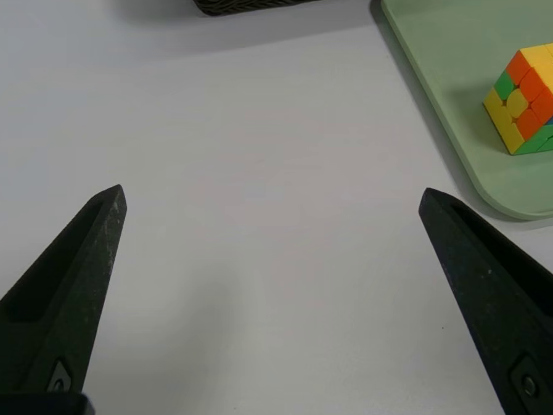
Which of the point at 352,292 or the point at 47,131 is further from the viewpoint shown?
the point at 47,131

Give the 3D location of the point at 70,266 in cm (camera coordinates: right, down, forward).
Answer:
(-4.6, 1.3, 8.4)

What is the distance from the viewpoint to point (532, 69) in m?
0.282

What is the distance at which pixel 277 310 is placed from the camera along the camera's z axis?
26.0 cm

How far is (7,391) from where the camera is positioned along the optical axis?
5.7 cm

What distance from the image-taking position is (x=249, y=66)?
0.361 meters

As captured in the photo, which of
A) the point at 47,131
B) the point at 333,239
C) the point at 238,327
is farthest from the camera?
the point at 47,131

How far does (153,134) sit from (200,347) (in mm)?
177

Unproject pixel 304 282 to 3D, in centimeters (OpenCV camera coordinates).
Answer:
(1.8, 5.0, 27.0)

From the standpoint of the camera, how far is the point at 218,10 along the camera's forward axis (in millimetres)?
386

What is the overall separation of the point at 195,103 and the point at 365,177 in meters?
0.156

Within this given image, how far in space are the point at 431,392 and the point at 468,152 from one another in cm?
17.8

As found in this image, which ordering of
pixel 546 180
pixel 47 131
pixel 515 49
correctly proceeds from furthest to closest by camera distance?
pixel 515 49 > pixel 47 131 > pixel 546 180

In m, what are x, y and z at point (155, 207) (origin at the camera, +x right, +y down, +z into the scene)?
(-0.092, 0.000, 0.294)

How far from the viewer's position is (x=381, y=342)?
25.3cm

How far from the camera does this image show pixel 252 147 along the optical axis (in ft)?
1.050

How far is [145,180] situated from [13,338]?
0.817ft

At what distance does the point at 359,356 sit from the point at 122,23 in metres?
0.374

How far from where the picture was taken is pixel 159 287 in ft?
0.873

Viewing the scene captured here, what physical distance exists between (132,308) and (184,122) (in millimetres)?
158

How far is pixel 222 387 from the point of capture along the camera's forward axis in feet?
0.781

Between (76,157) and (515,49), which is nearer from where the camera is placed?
(76,157)

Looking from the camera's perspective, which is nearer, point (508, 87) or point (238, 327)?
point (238, 327)
